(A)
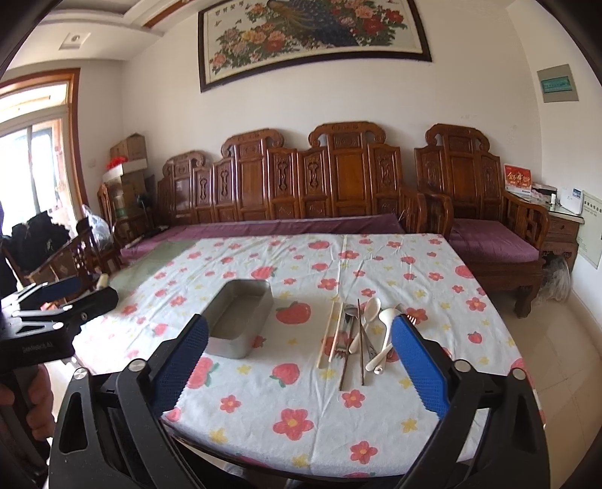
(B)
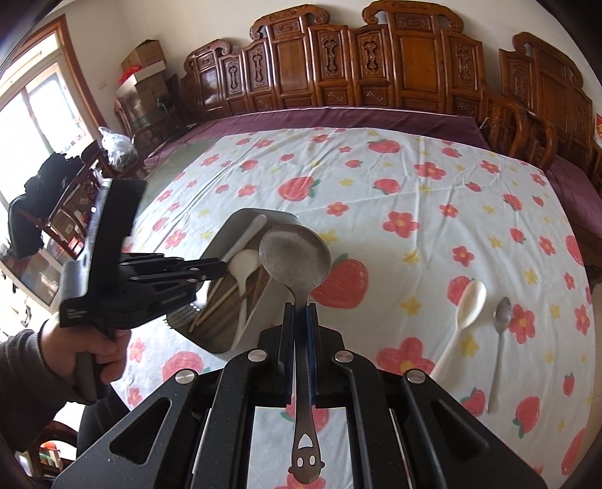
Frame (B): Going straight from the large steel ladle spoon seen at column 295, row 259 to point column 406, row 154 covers 46 centimetres.
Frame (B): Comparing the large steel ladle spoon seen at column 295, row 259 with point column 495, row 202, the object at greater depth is point column 495, row 202.
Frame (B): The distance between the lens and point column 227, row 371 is 7 centimetres.
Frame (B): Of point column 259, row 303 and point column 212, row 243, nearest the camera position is point column 259, row 303.
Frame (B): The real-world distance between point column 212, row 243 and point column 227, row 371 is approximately 28 centimetres.
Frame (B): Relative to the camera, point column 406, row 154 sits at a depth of 45 centimetres.
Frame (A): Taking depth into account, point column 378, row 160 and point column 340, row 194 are 36 centimetres apart.
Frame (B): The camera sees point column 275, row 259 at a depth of 14 centimetres.
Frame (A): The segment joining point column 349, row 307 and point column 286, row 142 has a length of 140 centimetres.
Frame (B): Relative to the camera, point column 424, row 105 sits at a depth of 86 centimetres.
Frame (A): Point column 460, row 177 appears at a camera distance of 122 centimetres.
